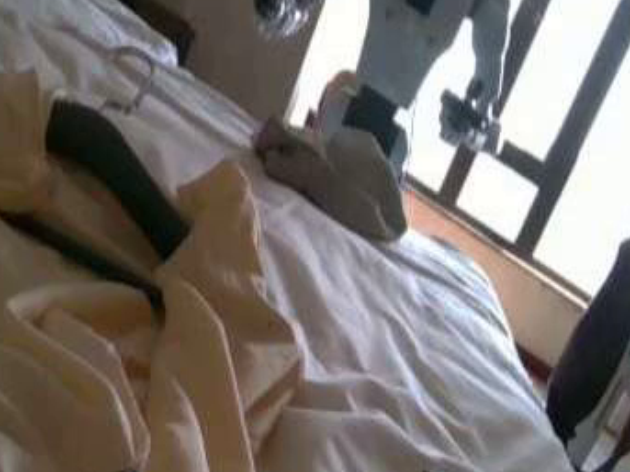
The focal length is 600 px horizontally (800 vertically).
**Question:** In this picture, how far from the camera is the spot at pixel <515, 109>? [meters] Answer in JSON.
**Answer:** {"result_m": 4.57}

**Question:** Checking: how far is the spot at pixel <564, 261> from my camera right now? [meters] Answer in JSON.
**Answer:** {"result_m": 4.59}

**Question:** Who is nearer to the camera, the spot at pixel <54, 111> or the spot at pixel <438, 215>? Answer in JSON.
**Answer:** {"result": "spot at pixel <54, 111>"}

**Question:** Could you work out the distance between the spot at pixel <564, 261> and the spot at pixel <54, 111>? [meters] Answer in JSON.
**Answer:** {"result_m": 4.56}

